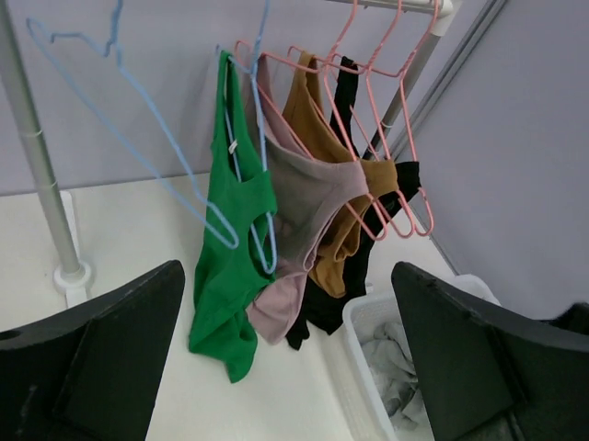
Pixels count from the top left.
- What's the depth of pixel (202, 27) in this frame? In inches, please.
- About 21.9 inches.
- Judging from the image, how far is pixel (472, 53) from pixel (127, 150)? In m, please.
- Estimated: 0.791 metres.
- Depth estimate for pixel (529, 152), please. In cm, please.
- That's 75.2 centimetres.
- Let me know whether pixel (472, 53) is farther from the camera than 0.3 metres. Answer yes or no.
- Yes
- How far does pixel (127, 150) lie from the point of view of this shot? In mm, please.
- About 700 millimetres from the camera.
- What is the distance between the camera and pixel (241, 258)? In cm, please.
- Approximately 50.1 centimetres.
